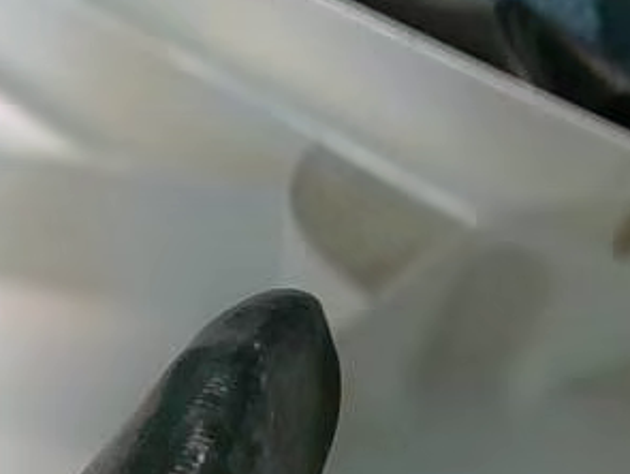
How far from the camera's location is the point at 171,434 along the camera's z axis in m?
0.07

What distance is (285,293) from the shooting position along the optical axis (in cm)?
10.2

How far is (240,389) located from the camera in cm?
7.4

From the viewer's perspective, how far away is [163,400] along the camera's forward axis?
74 millimetres

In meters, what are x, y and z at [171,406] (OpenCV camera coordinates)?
(-0.011, 0.014, 0.072)

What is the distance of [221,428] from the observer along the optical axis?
70 millimetres

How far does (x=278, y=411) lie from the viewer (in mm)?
77

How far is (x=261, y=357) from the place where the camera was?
3.10 inches

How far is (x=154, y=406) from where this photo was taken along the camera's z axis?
74 millimetres

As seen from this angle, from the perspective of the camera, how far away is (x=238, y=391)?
0.242 feet
